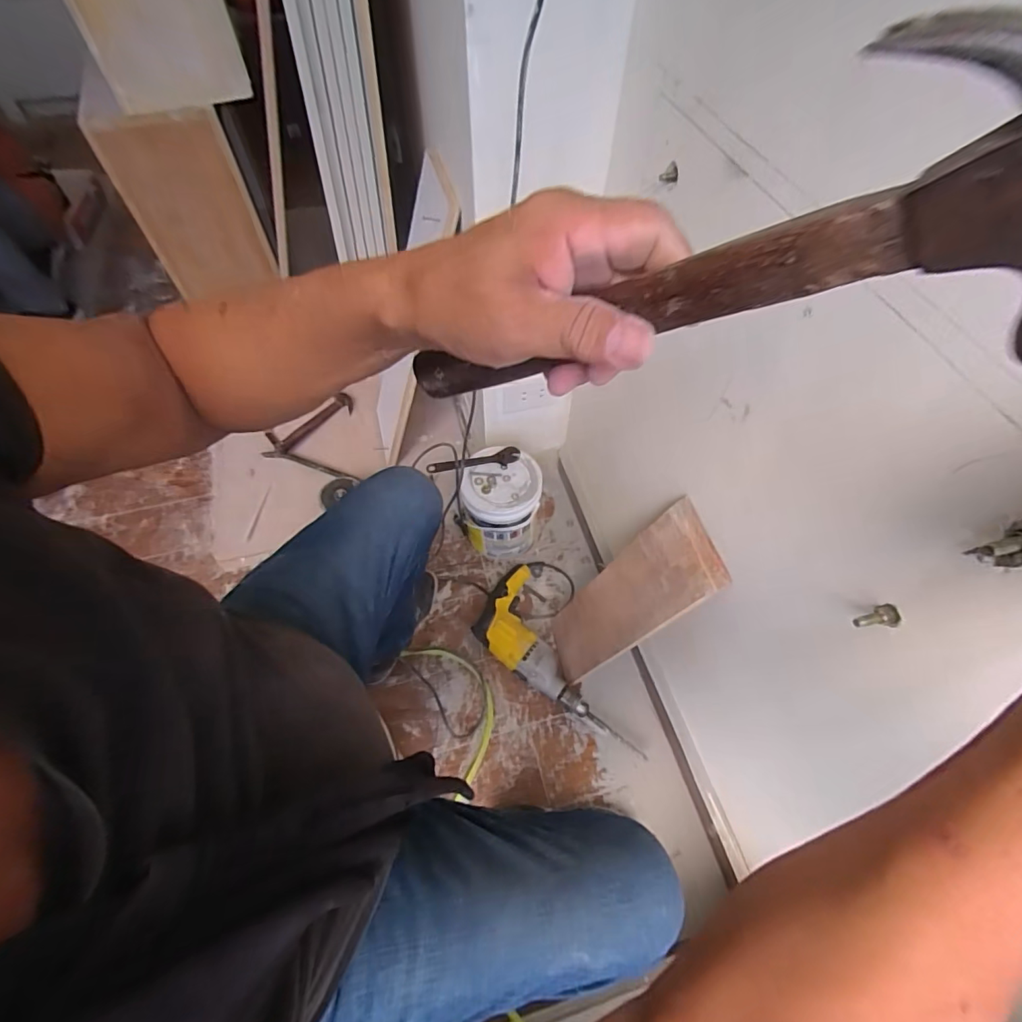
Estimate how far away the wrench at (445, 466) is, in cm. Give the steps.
Opposite edges: (428, 474), (521, 453)
Actual span parallel to the image plane ≈ 19.7 cm
Span in pixels = √((521 − 428)² + (474 − 453)²) = 95 px
Focal length ≈ 500 px
Depth = focal length × actual span ÷ span in pixels = 500 × 19.7 ÷ 95 = 103.7 cm
